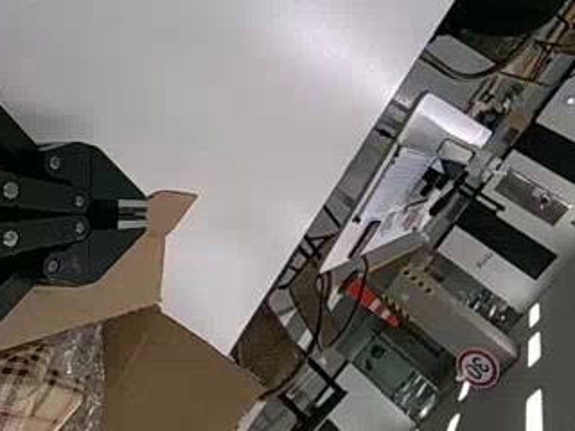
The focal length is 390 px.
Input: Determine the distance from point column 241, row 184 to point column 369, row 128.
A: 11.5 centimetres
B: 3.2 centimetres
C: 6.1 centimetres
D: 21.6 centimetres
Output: D
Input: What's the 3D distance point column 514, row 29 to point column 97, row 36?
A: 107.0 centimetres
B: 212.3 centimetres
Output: A
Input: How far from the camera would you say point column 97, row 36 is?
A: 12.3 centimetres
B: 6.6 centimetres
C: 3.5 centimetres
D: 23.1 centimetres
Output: D
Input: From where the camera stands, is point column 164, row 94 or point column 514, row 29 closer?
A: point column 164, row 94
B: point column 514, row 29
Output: A
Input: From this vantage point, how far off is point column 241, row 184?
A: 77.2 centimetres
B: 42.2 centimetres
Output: B
